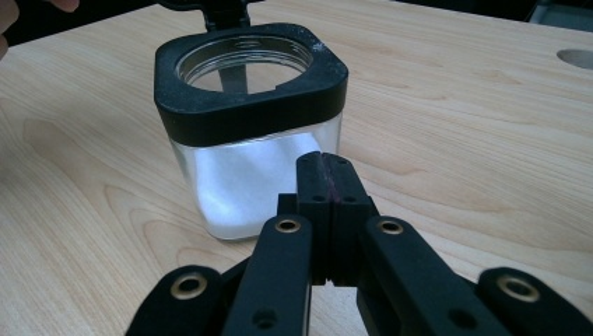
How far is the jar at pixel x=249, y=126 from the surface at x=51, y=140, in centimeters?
Best guess: 20.5 cm.

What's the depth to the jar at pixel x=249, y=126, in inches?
Looks like 4.2 in.

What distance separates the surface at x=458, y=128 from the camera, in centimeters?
Estimated at 22.5 cm.

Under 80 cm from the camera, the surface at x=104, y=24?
Yes

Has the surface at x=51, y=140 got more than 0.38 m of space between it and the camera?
No

